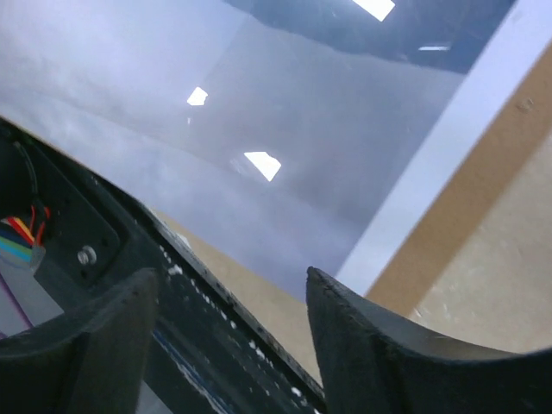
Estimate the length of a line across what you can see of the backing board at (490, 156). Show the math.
True span ~ 2.0 cm
Edges: (475, 145), (517, 175)
Span in the image = sqrt((517 - 475)**2 + (175 - 145)**2) = 52 px
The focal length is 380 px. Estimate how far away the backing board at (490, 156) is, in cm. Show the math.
Depth = focal length * true span / span in the image = 380 * 2.0 / 52 = 14.6 cm
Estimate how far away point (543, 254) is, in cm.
15.2
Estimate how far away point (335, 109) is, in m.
0.166
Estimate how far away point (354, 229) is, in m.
0.179
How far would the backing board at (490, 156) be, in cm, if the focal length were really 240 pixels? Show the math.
Depth = focal length * true span / span in the image = 240 * 2.0 / 52 = 9.2 cm
